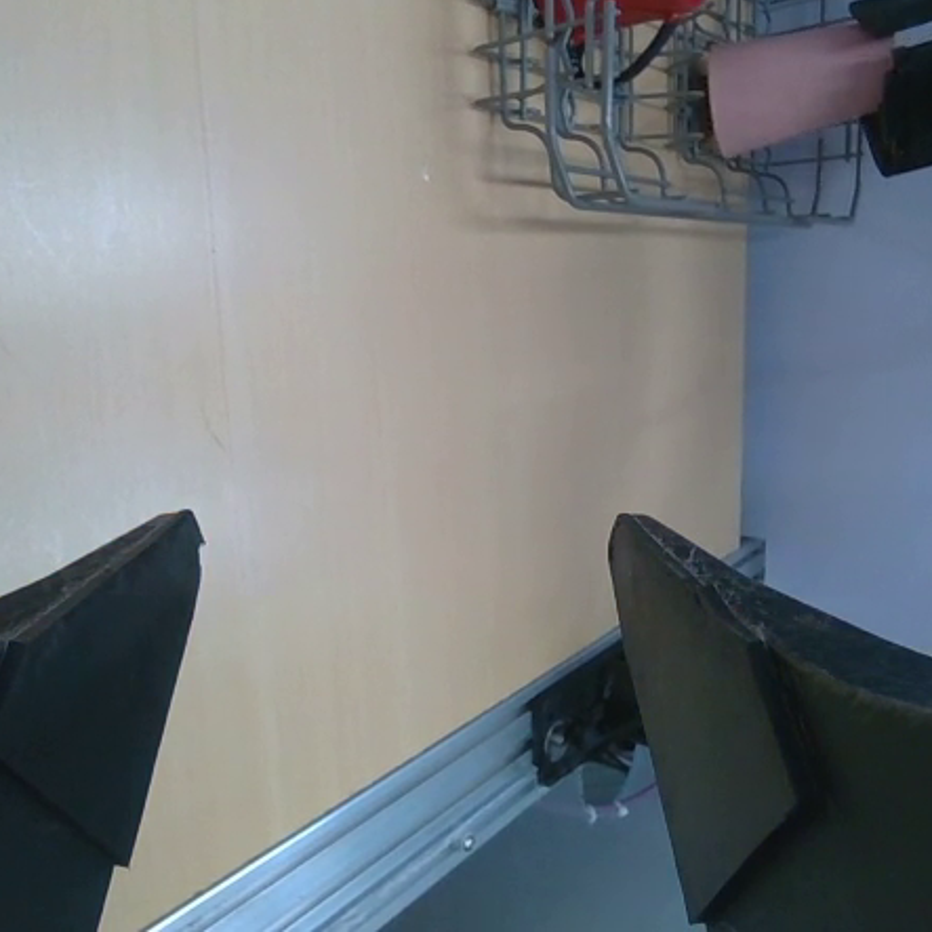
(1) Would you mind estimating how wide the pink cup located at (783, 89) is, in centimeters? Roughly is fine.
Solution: 7 centimeters.
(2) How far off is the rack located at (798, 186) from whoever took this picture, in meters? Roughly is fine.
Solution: 0.77 meters.
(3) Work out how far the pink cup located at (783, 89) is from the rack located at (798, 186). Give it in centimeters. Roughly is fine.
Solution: 20 centimeters.
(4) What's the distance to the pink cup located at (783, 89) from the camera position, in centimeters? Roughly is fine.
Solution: 59 centimeters.
